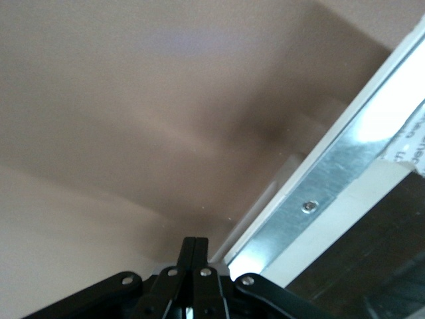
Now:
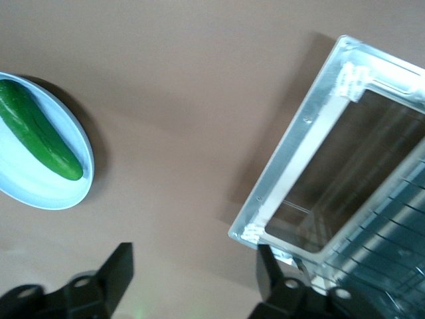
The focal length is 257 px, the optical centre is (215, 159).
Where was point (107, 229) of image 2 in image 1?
out of view
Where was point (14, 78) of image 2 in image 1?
out of view
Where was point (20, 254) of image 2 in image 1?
out of view
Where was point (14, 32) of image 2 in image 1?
out of view
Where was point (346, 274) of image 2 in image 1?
out of view
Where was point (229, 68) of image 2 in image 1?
[149, 53]
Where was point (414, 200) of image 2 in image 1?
out of view
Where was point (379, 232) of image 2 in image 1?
out of view
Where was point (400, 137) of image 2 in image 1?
out of view
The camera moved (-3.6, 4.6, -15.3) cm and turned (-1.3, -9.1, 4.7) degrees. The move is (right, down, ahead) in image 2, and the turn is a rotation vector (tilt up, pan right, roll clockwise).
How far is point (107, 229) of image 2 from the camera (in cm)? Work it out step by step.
In image 1: out of view, so can't triangulate
Depth ≈ 47.2 cm
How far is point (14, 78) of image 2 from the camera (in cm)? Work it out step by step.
In image 1: out of view, so can't triangulate
Depth ≈ 32.8 cm
